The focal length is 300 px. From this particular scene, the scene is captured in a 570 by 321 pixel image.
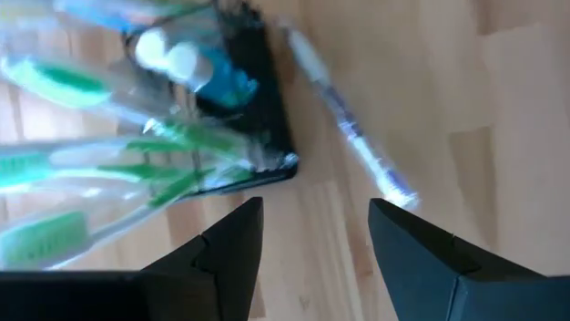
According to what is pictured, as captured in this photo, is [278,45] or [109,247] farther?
[109,247]

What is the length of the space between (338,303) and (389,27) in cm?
24.1

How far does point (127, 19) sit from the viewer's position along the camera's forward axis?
0.178 meters

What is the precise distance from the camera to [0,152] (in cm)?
12.1

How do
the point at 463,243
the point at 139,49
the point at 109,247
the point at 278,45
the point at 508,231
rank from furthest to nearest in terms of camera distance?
1. the point at 109,247
2. the point at 278,45
3. the point at 508,231
4. the point at 139,49
5. the point at 463,243

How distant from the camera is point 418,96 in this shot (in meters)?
0.243

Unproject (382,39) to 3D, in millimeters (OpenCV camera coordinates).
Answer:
(84, -103, 252)

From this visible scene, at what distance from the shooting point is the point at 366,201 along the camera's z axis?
0.251m

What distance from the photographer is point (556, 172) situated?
0.215m

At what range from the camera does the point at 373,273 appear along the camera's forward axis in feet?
0.812

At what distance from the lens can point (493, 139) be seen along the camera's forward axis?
0.744 feet

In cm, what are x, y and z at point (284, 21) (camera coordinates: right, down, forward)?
(0.0, -13.0, 27.6)

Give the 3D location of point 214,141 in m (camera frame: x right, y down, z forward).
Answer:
(-0.043, -0.011, 0.182)

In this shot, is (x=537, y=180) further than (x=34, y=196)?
No

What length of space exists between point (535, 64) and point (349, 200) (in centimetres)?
17.6

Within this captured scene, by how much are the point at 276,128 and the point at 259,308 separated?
0.168 m

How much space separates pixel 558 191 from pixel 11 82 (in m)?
0.580

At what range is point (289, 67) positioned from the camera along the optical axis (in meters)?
0.274

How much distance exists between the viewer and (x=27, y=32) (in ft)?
1.191

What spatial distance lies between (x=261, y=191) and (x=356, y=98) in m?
0.120

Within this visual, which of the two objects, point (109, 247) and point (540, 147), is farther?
point (109, 247)

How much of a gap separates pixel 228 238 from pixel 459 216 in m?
0.222

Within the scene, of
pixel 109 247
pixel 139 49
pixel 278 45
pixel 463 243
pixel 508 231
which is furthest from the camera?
pixel 109 247
